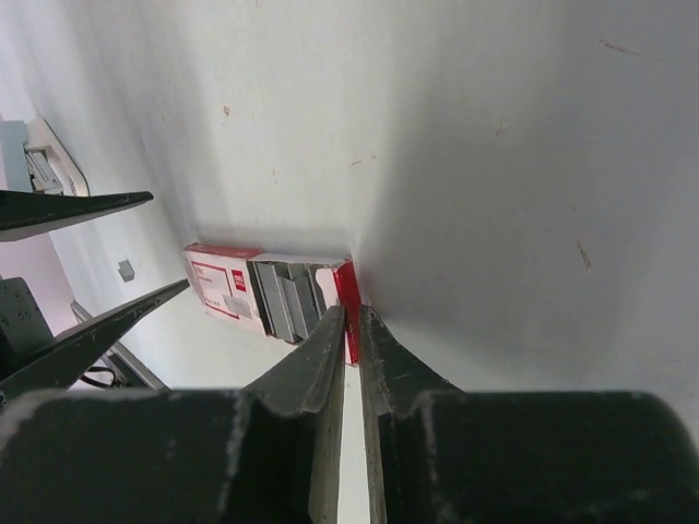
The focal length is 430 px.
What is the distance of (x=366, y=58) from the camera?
0.370 ft

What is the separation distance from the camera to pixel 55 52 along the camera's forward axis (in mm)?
310

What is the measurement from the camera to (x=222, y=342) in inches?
10.40

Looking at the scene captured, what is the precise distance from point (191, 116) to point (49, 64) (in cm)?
23.3

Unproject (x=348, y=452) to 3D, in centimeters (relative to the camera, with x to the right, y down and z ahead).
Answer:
(-0.3, 8.6, 19.5)

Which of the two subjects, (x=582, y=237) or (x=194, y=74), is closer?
(x=582, y=237)

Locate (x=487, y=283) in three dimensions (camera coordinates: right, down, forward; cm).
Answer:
(3.4, 0.5, 10.9)

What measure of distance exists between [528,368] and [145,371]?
0.47 meters

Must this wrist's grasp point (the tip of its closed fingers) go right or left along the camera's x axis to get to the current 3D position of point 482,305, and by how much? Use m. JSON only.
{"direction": "right", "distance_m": 0.035}

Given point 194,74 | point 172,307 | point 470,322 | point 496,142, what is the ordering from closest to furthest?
1. point 496,142
2. point 470,322
3. point 194,74
4. point 172,307

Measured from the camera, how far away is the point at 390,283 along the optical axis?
0.446 feet

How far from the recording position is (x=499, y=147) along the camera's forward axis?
0.10 meters

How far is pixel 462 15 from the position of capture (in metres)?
0.09

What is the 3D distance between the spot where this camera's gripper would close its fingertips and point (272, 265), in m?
0.04

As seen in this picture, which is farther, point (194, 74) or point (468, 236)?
point (194, 74)

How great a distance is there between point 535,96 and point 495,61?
0.039ft

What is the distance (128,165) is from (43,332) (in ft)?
0.39

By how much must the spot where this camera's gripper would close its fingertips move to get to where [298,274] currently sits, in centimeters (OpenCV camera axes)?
(-2.0, -1.3, 1.1)

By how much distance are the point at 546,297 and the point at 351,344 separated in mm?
70

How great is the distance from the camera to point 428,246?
120mm

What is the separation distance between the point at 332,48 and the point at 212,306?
153mm

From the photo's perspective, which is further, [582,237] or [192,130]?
[192,130]

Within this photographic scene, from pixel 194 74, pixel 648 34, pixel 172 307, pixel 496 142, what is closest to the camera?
pixel 648 34

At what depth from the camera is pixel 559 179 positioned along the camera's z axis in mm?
88

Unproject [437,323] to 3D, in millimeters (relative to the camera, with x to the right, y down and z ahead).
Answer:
(25, 18, 127)

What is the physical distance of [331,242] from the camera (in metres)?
0.15

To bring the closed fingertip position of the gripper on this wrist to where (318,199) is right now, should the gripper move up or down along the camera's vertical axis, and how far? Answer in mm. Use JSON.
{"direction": "up", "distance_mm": 39}
